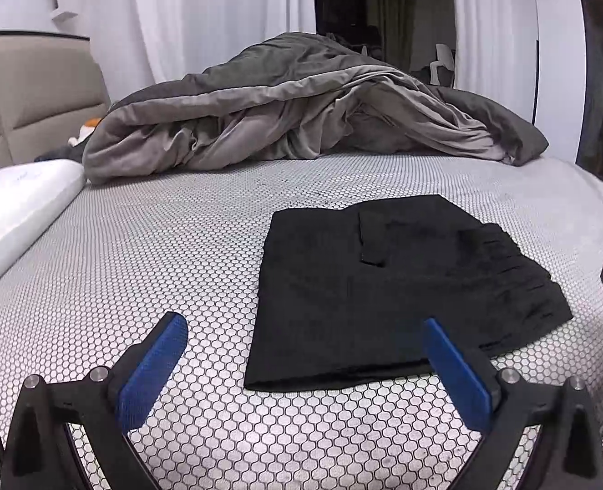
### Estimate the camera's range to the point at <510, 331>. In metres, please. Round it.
0.20 m

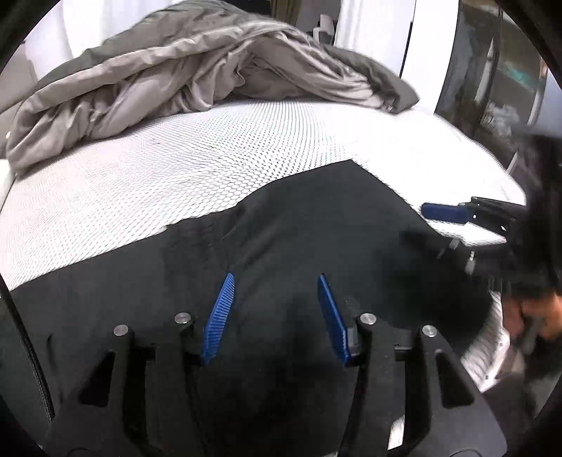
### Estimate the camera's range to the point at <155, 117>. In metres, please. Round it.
0.45 m

